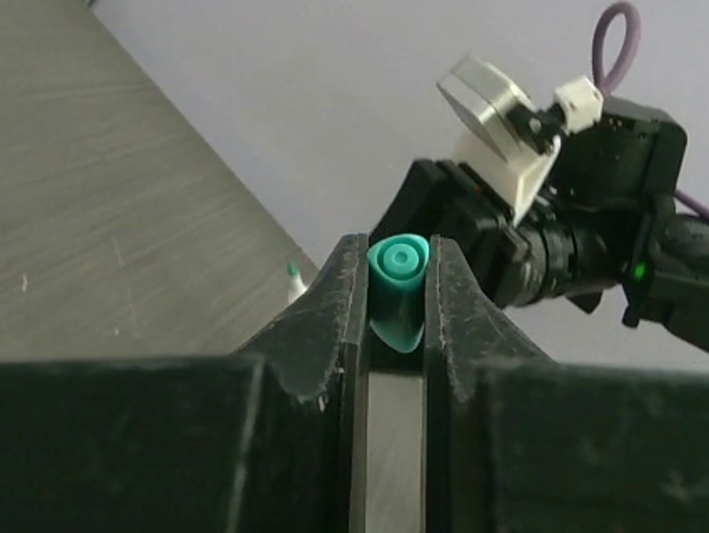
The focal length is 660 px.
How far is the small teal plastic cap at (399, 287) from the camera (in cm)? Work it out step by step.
Physical size ≈ 2.3 cm
Opposite edges: (399, 236), (399, 351)
Size in the image = 351 - 236 = 115 px
Distance = focal length * physical size / size in the image = 660 * 2.3 / 115 = 13.2 cm
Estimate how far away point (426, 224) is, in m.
0.340
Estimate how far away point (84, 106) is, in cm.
64.1
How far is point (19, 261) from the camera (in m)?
0.461
